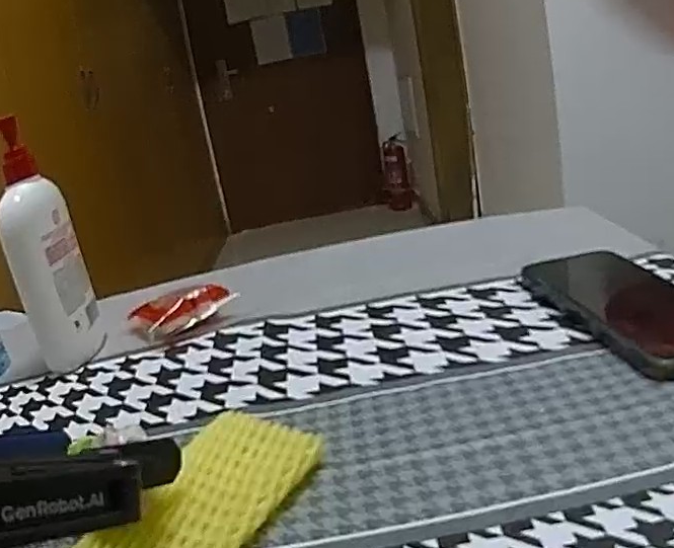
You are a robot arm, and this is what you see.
How far off is the spot at pixel x=458, y=189 from whoever took this picture?
Answer:
9.5 ft
Which one is closer up, the spot at pixel x=48, y=341 or the spot at pixel x=372, y=62?
Answer:
The spot at pixel x=48, y=341
How far is the spot at pixel x=579, y=20 away from the spot at pixel x=347, y=473?
Answer:
4.2 ft
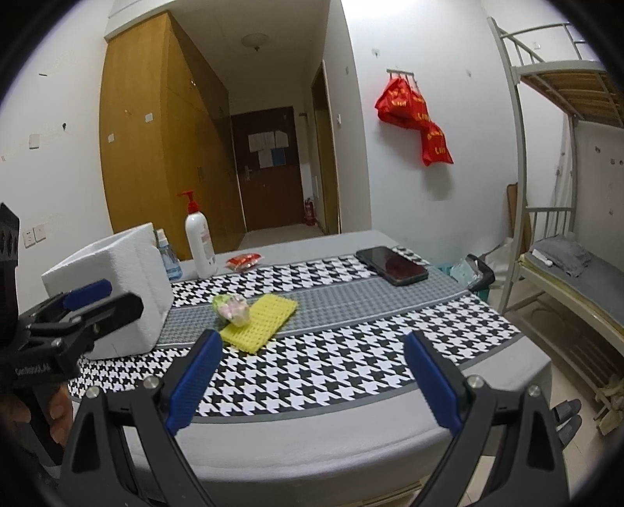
How far off is the spot at pixel x=410, y=355 from whoever took this picture?
Answer:
0.3 ft
Which one is closer up, the spot at pixel x=210, y=206 or the spot at pixel x=263, y=336?
Answer:
The spot at pixel x=263, y=336
How far is the spot at pixel x=139, y=328 away from the spot at pixel x=317, y=396?
Answer:
0.8 ft
